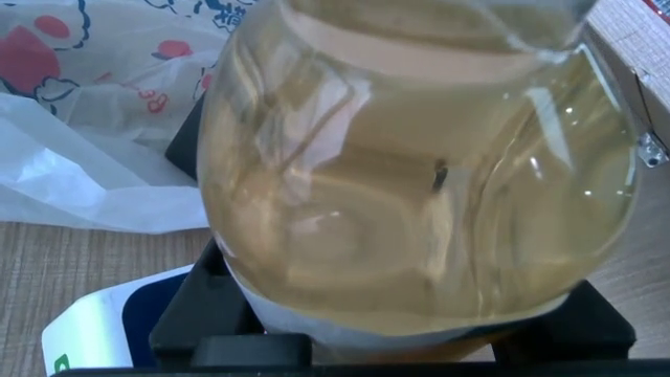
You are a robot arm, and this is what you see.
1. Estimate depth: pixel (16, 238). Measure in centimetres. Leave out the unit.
16
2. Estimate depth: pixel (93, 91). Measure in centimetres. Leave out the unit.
22
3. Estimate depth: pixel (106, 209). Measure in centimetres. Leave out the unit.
14
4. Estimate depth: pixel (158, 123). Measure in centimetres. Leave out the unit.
25
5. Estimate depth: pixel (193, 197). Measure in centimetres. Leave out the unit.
17
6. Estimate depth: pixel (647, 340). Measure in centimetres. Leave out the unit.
27
